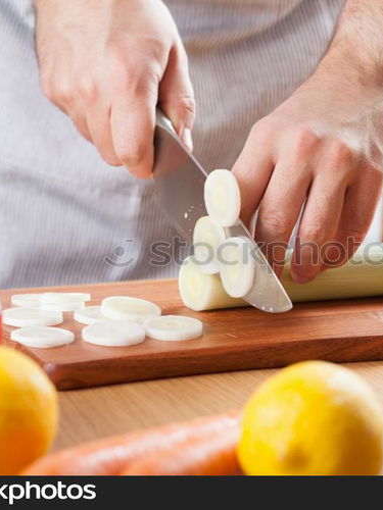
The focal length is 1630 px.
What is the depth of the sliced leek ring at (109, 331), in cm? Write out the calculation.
Endpoints: (80, 333), (145, 333)
Real span ≈ 3.6 cm
Span in pixels = 145 - 80 = 65 px
Distance from the camera = focal length × real span / span in pixels = 1630 × 3.6 / 65 = 90.3 cm
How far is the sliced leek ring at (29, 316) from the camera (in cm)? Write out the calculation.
Endpoints: (1, 317), (63, 317)
Real span ≈ 3.5 cm
Span in pixels = 63 - 1 = 62 px
Distance from the camera = focal length × real span / span in pixels = 1630 × 3.5 / 62 = 92.0 cm
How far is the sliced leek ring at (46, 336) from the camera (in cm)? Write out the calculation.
Endpoints: (9, 337), (75, 337)
Real span ≈ 3.6 cm
Span in pixels = 75 - 9 = 66 px
Distance from the camera = focal length × real span / span in pixels = 1630 × 3.6 / 66 = 88.9 cm
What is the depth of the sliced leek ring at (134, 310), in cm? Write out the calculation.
Endpoints: (100, 305), (161, 312)
Real span ≈ 3.6 cm
Span in pixels = √((161 - 100)² + (312 - 305)²) = 61 px
Distance from the camera = focal length × real span / span in pixels = 1630 × 3.6 / 61 = 96.2 cm
